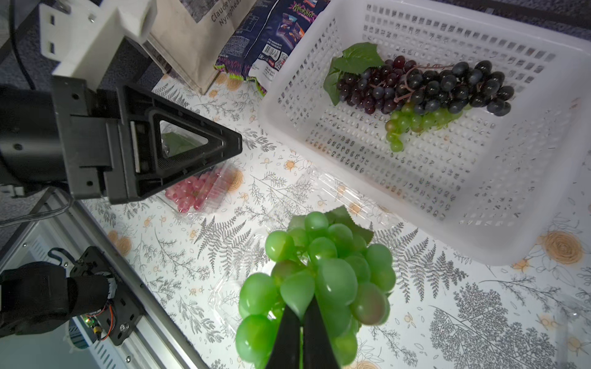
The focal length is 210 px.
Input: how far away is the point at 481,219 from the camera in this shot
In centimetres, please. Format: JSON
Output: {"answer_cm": 25.2}
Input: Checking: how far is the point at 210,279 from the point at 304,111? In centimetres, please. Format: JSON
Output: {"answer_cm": 32.7}
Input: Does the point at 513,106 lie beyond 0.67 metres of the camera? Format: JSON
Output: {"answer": false}
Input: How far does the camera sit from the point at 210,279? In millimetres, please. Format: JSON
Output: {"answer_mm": 368}
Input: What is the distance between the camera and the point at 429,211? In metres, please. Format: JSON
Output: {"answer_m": 0.315}
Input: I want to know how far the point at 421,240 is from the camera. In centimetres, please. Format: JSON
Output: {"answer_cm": 30.8}
